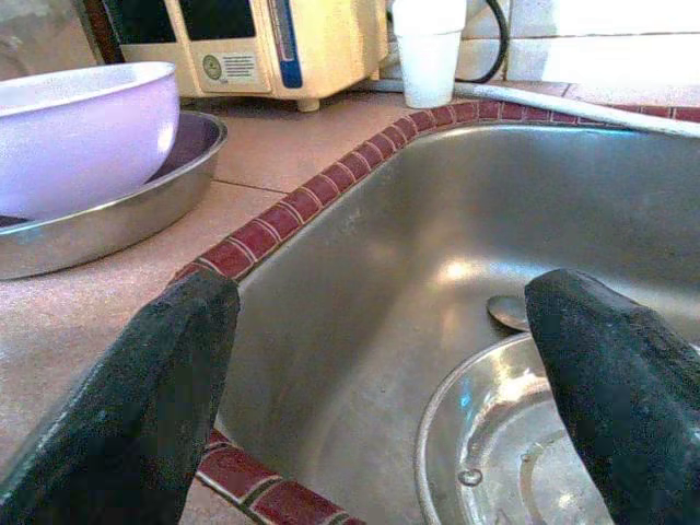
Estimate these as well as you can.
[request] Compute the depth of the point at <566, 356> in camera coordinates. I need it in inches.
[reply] 3.3 inches
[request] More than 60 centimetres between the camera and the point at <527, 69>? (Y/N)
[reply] N
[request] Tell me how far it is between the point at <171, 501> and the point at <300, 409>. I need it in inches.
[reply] 7.9 inches
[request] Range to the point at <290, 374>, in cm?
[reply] 24.2 centimetres
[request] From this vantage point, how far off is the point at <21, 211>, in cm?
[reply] 21.2 centimetres
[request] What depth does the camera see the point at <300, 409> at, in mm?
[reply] 260 millimetres
